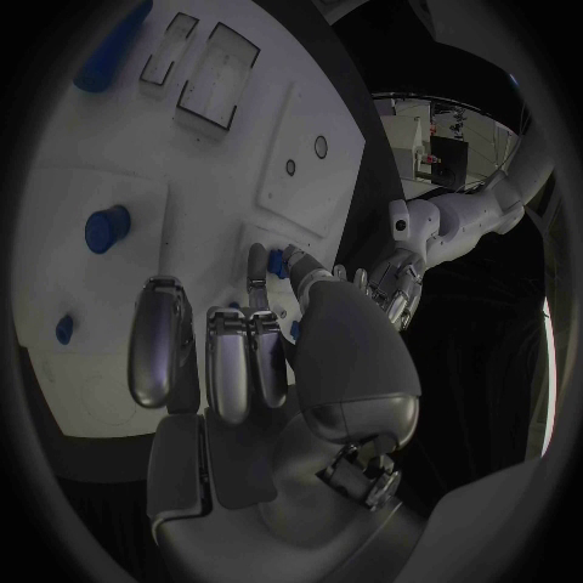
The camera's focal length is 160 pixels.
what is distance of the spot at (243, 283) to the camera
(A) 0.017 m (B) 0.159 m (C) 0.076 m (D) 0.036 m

B

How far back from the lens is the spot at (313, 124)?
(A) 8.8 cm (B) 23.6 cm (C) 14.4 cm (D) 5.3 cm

C

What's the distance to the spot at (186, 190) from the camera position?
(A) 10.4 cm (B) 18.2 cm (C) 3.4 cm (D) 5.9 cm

A

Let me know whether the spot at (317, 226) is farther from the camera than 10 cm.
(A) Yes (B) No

A

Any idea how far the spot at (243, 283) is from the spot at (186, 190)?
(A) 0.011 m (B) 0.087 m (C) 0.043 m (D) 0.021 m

B

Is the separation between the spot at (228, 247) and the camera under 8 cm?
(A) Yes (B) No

B

